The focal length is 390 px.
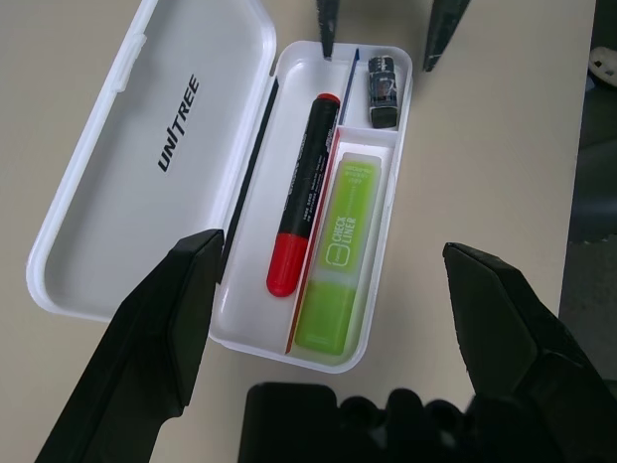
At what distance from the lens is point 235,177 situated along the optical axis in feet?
0.772

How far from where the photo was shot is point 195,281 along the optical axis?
0.318ft

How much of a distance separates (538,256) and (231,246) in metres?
0.166

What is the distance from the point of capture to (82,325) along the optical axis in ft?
0.754

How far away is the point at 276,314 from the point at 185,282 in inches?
4.85

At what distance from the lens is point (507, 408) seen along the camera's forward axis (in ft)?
0.200

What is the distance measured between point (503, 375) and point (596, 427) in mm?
22

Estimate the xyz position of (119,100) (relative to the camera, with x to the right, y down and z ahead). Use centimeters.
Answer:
(-8.0, -5.6, 16.7)

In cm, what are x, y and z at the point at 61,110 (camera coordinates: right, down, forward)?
(-18.6, -9.1, 29.5)

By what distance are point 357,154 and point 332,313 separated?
0.312ft

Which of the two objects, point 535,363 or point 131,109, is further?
point 131,109

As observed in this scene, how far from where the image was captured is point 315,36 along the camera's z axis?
28.2 centimetres

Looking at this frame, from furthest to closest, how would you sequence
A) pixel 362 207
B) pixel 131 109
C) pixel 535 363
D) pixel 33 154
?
pixel 33 154, pixel 362 207, pixel 131 109, pixel 535 363

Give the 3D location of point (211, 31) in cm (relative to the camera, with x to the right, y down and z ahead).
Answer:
(-5.3, -10.9, 21.4)

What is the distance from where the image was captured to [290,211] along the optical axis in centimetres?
22.0

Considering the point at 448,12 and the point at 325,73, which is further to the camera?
the point at 325,73

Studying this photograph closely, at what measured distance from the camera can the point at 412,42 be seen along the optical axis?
265 millimetres

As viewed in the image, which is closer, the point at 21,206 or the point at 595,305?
the point at 21,206

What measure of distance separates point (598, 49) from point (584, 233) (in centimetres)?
101.7

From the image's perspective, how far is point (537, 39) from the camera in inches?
9.76

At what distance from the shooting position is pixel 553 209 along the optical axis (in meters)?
0.210

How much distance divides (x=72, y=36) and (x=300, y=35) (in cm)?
19.5

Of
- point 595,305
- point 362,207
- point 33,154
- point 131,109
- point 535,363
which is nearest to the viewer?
point 535,363
